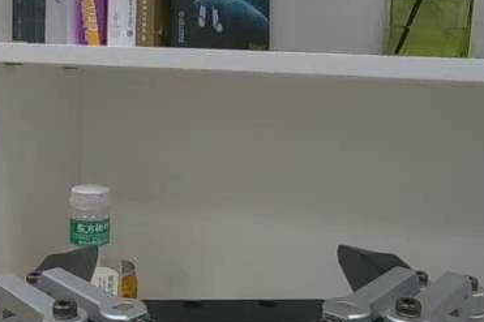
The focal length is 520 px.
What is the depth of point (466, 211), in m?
0.641
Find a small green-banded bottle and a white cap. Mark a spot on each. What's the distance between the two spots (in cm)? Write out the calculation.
Small green-banded bottle: pixel (441, 25), depth ≈ 59.0 cm
White cap: pixel (90, 196), depth ≈ 50.1 cm
Gap in the image plane ≈ 43.0 cm
Depth gap = 59.0 - 50.1 = 8.9 cm
Total distance = sqrt(gap in the image plane^2 + depth gap^2) = sqrt(43.0^2 + 8.9^2) = 43.9 cm
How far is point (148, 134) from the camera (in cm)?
71.0
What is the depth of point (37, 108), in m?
0.597
